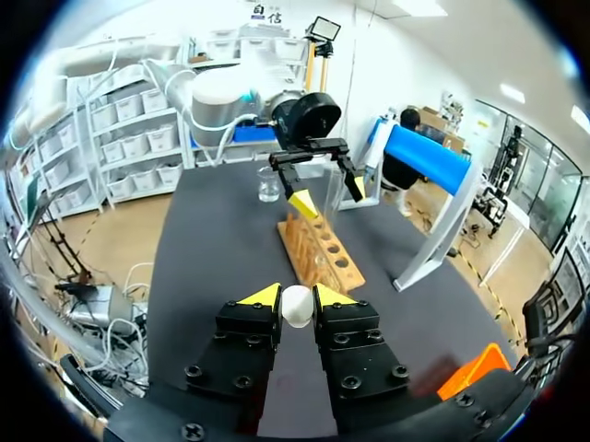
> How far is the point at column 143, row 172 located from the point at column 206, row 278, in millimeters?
2003 mm
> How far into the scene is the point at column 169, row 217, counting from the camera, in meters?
0.455 m
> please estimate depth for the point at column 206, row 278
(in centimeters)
33.0 cm
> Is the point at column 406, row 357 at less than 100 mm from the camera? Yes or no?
No
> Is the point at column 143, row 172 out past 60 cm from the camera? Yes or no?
Yes
